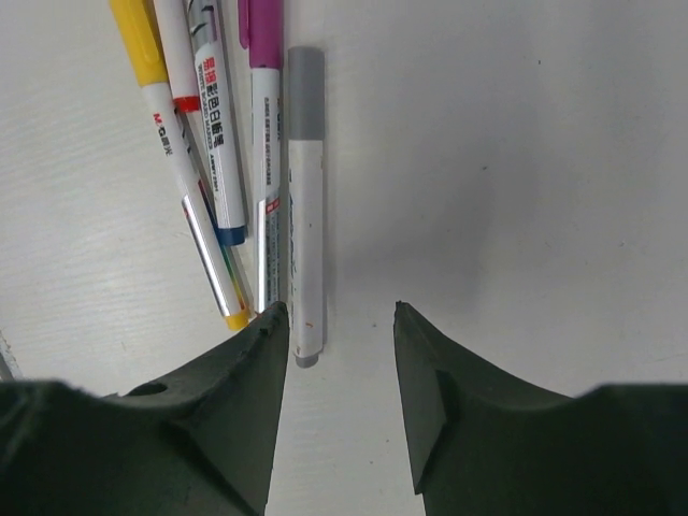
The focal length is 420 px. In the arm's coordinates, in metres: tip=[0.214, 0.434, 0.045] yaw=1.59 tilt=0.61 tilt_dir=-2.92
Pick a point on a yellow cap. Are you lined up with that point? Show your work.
Yellow cap: pixel (134, 18)
Spot straight below the gripper: (350, 288)
Gap right in the picture ≈ -0.073 m
Gap up in the picture ≈ 0.098 m
Picture right, in the arm's axes = (cos(yaw), sin(yaw)) = (cos(1.59), sin(1.59)) = (-0.019, 1.000)
Picture up, in the arm's axes = (-sin(yaw), cos(yaw)) = (-1.000, -0.019)
Move = gap right × picture right + gap up × picture up = -0.073 × (-0.019, 1.000) + 0.098 × (-1.000, -0.019) = (-0.097, -0.075) m
Target = tip + move = (0.214, 0.434) + (-0.097, -0.075) = (0.117, 0.359) m
Distance to move = √((-0.097)² + (-0.075)²) = 0.123 m
Lined up (within 0.02 m)? 0.123 ≥ 0.02, so no
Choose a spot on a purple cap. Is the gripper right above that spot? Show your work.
Purple cap: pixel (259, 15)
Spot straight below the gripper: (350, 288)
Gap right in the picture ≈ -0.029 m
Gap up in the picture ≈ 0.099 m
Picture right, in the arm's axes = (cos(yaw), sin(yaw)) = (cos(1.59), sin(1.59)) = (-0.019, 1.000)
Picture up, in the arm's axes = (-sin(yaw), cos(yaw)) = (-1.000, -0.019)
Move = gap right × picture right + gap up × picture up = -0.029 × (-0.019, 1.000) + 0.099 × (-1.000, -0.019) = (-0.098, -0.031) m
Target = tip + move = (0.214, 0.434) + (-0.098, -0.031) = (0.116, 0.403) m
Distance to move = √((-0.098)² + (-0.031)²) = 0.103 m
Lined up (within 0.02 m)? 0.103 ≥ 0.02, so no
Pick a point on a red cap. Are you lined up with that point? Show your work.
Red cap: pixel (187, 104)
Spot straight below the gripper: (350, 288)
Gap right in the picture ≈ -0.059 m
Gap up in the picture ≈ 0.071 m
Picture right, in the arm's axes = (cos(yaw), sin(yaw)) = (cos(1.59), sin(1.59)) = (-0.019, 1.000)
Picture up, in the arm's axes = (-sin(yaw), cos(yaw)) = (-1.000, -0.019)
Move = gap right × picture right + gap up × picture up = -0.059 × (-0.019, 1.000) + 0.071 × (-1.000, -0.019) = (-0.070, -0.060) m
Target = tip + move = (0.214, 0.434) + (-0.070, -0.060) = (0.144, 0.374) m
Distance to move = √((-0.070)² + (-0.060)²) = 0.092 m
Lined up (within 0.02 m)? 0.092 ≥ 0.02, so no
